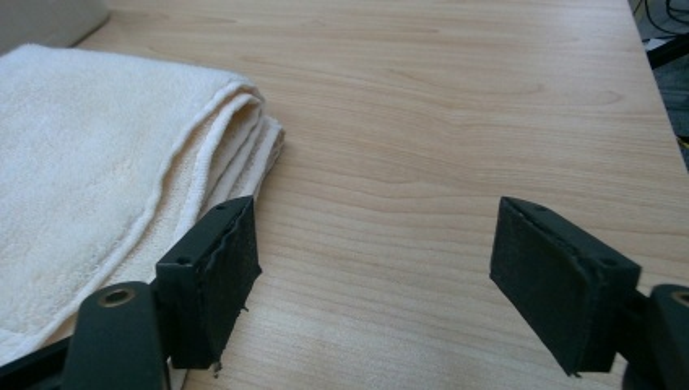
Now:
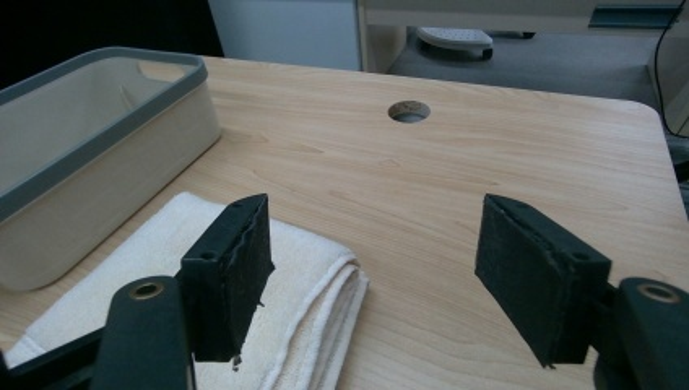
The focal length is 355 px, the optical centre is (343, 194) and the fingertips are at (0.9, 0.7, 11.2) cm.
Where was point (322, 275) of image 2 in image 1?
[207, 101]
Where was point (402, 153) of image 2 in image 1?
[328, 13]
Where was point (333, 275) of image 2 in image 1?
[220, 102]
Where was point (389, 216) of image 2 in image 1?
[311, 73]
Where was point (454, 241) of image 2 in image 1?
[388, 87]
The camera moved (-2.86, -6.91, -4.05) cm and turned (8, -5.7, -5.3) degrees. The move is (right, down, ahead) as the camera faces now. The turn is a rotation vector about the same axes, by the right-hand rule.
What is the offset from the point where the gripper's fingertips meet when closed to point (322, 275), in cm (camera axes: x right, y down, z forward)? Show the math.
Same point in image 1: (207, 101)
Lens distortion: small
Corrected for the turn = (207, 101) rotated by (-8, 5.7, 5.3) degrees = (256, 145)
Parallax in y = 145 − 275 = -130 px
Pixels from centre = 145 − 194 = -49 px
Depth = (focal length × move down − pixels from centre × move ahead) / parallax = (355 × (-6.91) − (-49) × (-4.05)) / (-130) = (-2453.05 − 198.45) / (-130) = -2651.5 / (-130) = 20.4 cm
Right of the camera = (x − centre x) × depth / focal length = (322 − 343) × 20.4 / 355 = -1.2 cm
Down from the camera = (y − centre y) × depth / focal length = (275 − 194) × 20.4 / 355 = 4.7 cm
From the fingertips = (right, down, depth) − fingertips = (-1.2, 4.7, 20.4) − (0.9, 0.7, 11.2) = (-2.1, 4.0, 9.2) cm
Between the fingers? no
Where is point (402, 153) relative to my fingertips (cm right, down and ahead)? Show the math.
Same point in image 1: (328, 13)
Lens distortion: small
Corrected for the turn = (328, 13) rotated by (-8, 5.7, 5.3) degrees = (377, 72)
Parallax in y = 72 − 153 = -81 px
Pixels from centre = 72 − 194 = -122 px
Depth = (focal length × move down − pixels from centre × move ahead) / parallax = (355 × (-6.91) − (-122) × (-4.05)) / (-81) = (-2453.05 − 494.1) / (-81) = -2947.15 / (-81) = 36.4 cm
Right of the camera = (x − centre x) × depth / focal length = (402 − 343) × 36.4 / 355 = 6.0 cm
Down from the camera = (y − centre y) × depth / focal length = (153 − 194) × 36.4 / 355 = -4.2 cm
From the fingertips = (right, down, depth) − fingertips = (6.0, -4.2, 36.4) − (0.9, 0.7, 11.2) = (5.1, -4.9, 25.2) cm
Between the fingers? no
